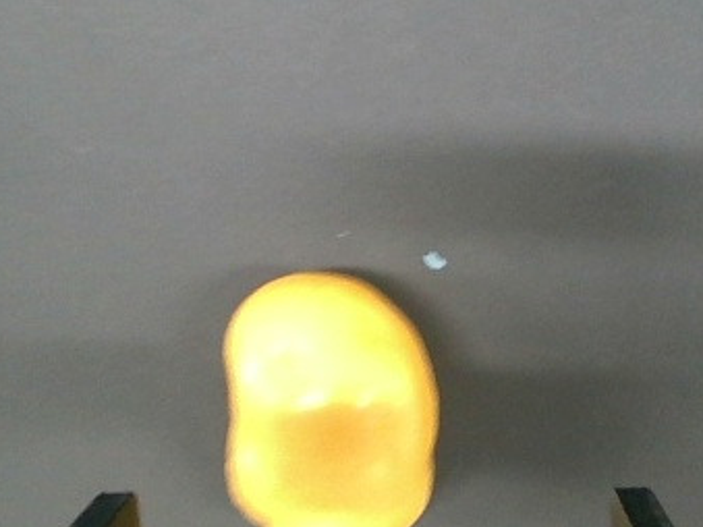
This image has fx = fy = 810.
Please report the distance between the lens and point (54, 210). No need to be exact. Write numbers in words.
two hundred seventy-five millimetres
Work out how far point (629, 295) is from the camera's viewpoint. No need to be exact. Write numbers in words.
two hundred sixty-one millimetres
Estimate how far from the lens point (3, 173) is. No need to be exact. Write numbers in words.
two hundred seventy-three millimetres
For this image, determine the depth of point (689, 386). No need to be exact. Write numbers in words.
two hundred sixty-eight millimetres
So how far away from us is point (380, 77) in this picture? No need to be exact. Write numbers in words.
two hundred fifty-one millimetres
How much distance separates the camera from point (388, 405)? No need to be exact. Write numbers in words.
two hundred thirty-nine millimetres
